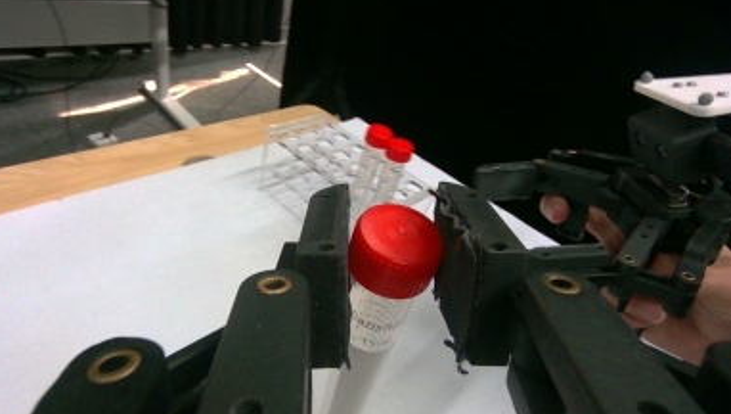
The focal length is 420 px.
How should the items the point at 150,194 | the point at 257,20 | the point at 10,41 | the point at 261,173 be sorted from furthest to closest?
1. the point at 257,20
2. the point at 10,41
3. the point at 261,173
4. the point at 150,194

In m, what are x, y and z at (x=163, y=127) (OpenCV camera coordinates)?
(-0.783, -0.308, 1.583)

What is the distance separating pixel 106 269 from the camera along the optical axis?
1.035 ft

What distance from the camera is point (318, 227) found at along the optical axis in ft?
0.280

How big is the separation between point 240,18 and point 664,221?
8.118 ft

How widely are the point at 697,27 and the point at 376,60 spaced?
0.806m

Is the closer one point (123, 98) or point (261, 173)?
point (261, 173)

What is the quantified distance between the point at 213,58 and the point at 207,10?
0.787 ft

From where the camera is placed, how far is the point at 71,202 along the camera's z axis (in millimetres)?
360

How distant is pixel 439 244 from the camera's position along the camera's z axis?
100mm

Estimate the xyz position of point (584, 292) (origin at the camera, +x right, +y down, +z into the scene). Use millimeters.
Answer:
(36, 14, 69)

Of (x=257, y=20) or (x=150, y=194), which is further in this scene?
(x=257, y=20)

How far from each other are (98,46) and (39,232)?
198.6 centimetres

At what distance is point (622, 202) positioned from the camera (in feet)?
0.807

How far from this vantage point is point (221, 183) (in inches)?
17.03

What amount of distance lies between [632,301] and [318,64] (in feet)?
4.655

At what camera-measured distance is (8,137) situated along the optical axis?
4.331ft

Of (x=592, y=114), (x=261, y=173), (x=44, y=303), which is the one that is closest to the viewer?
(x=44, y=303)

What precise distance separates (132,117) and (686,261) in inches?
69.98

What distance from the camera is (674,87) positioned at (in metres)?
0.228

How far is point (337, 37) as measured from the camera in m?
1.395

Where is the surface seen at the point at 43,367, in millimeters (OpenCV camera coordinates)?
(-199, 99, 250)

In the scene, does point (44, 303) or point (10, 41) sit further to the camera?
point (10, 41)
